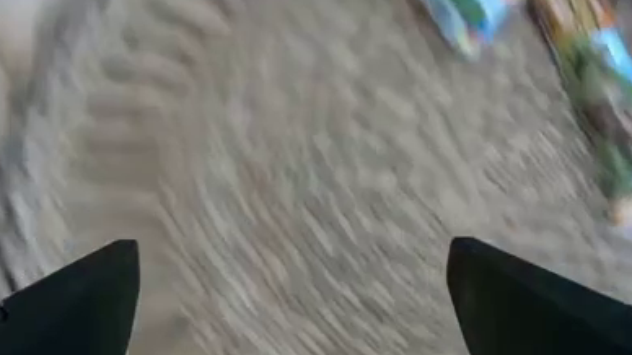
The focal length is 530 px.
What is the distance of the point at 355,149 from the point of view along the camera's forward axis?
0.226 m

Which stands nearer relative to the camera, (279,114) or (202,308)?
(202,308)

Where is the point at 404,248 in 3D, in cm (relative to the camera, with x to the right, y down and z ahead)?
(3.5, 2.9, 22.0)

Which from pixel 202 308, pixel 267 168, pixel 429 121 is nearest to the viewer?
pixel 202 308

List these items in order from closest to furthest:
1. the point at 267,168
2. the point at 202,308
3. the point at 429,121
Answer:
the point at 202,308 → the point at 267,168 → the point at 429,121

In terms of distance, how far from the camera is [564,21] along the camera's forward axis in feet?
0.851

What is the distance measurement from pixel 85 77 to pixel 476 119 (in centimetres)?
16.9

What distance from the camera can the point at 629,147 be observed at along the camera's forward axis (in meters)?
0.247

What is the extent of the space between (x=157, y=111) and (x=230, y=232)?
0.187ft

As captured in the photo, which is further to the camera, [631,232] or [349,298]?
[631,232]

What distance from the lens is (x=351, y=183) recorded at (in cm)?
22.1

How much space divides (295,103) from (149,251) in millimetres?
86

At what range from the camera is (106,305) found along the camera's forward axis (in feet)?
0.278

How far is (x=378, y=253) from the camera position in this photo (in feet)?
0.709

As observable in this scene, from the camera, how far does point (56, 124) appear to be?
0.195m

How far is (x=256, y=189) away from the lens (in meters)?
0.209

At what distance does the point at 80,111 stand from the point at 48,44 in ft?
0.114

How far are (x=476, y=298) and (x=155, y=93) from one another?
0.505 feet

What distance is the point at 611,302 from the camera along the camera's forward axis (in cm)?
8.1

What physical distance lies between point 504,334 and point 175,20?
7.14 inches

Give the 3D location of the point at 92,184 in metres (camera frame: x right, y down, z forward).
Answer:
(-0.086, 0.003, 0.192)

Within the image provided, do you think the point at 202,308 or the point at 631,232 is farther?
the point at 631,232

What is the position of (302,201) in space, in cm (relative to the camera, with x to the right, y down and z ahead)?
(-0.6, 0.9, 21.3)
